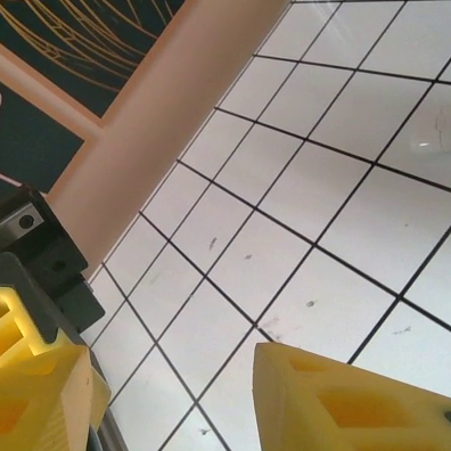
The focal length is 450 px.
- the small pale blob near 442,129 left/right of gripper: Right
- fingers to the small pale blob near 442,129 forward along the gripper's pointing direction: 0.330 m
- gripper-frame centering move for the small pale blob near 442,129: 0.254 m to the right; 0.051 m down
